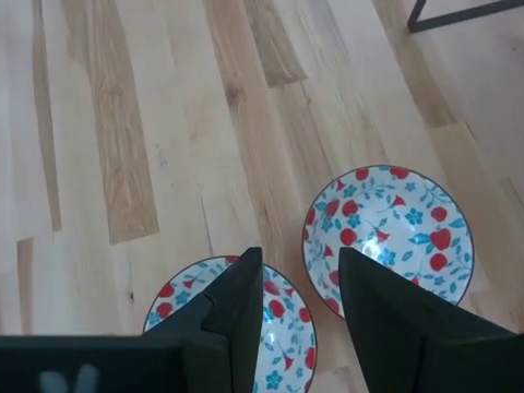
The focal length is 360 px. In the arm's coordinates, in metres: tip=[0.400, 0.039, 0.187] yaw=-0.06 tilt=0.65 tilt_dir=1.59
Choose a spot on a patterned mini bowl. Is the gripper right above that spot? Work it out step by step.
Patterned mini bowl: at (285, 366)
Where the gripper would land: (295, 284)
Offset right in the picture ≈ -0.009 m
Offset up in the picture ≈ -0.059 m
Picture right, in the arm's axes = (cos(yaw), sin(yaw)) = (cos(-0.06), sin(-0.06)) = (0.998, -0.060)
Picture up, in the arm's axes = (-sin(yaw), cos(yaw)) = (0.060, 0.998)
Move = offset right * picture right + offset up * picture up = -0.009 * (0.998, -0.060) + (-0.059) * (0.060, 0.998) = (-0.013, -0.058) m
Goal = tip + move = (0.400, 0.039) + (-0.013, -0.058) = (0.387, -0.019) m
Length of the move = sqrt((-0.013)^2 + (-0.058)^2) = 0.059 m
Lined up (within 0.02 m)? 0.059 >= 0.02, so no
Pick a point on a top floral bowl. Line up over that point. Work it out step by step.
Top floral bowl: at (382, 212)
Where the gripper would land: (295, 284)
Offset right in the picture ≈ 0.074 m
Offset up in the picture ≈ 0.061 m
Picture right, in the arm's axes = (cos(yaw), sin(yaw)) = (cos(-0.06), sin(-0.06)) = (0.998, -0.060)
Picture up, in the arm's axes = (-sin(yaw), cos(yaw)) = (0.060, 0.998)
Move = offset right * picture right + offset up * picture up = 0.074 * (0.998, -0.060) + 0.061 * (0.060, 0.998) = (0.078, 0.056) m
Goal = tip + move = (0.400, 0.039) + (0.078, 0.056) = (0.478, 0.095) m
Length of the move = sqrt(0.078^2 + 0.056^2) = 0.096 m
Lined up before the move (within 0.02 m)? 0.096 >= 0.02, so no
